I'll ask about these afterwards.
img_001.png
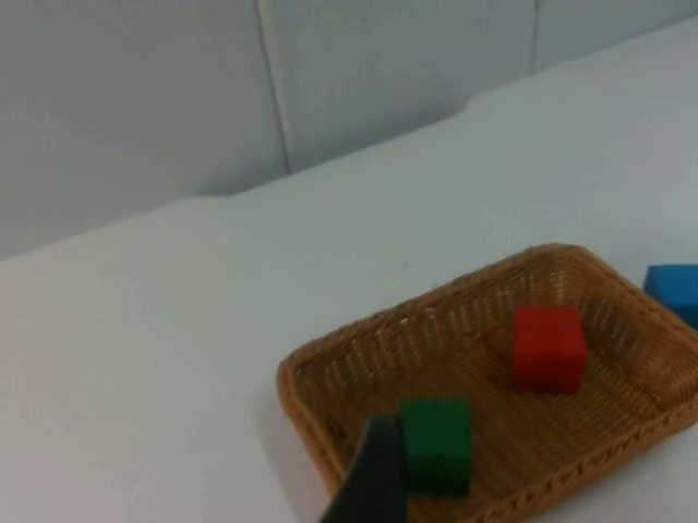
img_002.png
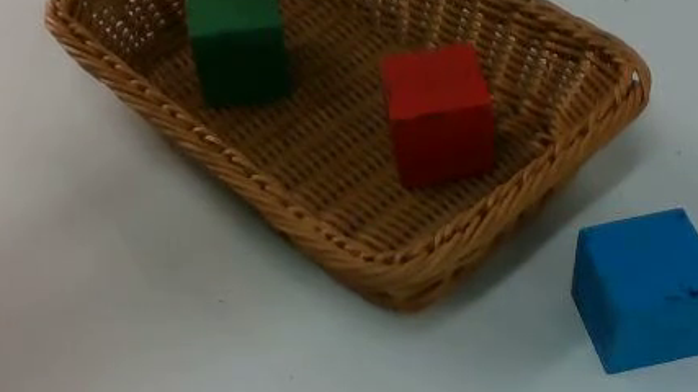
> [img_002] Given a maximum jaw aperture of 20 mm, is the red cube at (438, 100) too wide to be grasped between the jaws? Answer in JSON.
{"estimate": true}
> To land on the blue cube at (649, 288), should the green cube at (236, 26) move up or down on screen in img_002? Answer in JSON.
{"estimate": "down"}
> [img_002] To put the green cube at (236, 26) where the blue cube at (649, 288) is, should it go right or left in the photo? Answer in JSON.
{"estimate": "right"}
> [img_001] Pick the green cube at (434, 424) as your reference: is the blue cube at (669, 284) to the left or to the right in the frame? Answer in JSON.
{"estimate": "right"}
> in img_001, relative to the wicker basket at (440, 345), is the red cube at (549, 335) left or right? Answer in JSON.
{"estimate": "right"}
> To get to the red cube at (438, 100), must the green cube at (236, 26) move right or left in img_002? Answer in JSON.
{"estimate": "right"}
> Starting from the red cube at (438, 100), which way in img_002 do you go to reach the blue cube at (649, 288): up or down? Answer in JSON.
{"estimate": "down"}
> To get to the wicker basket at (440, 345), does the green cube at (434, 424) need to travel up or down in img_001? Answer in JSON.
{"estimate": "up"}
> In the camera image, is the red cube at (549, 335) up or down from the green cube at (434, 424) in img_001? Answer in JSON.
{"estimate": "up"}
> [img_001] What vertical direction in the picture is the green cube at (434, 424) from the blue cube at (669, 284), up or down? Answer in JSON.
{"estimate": "down"}
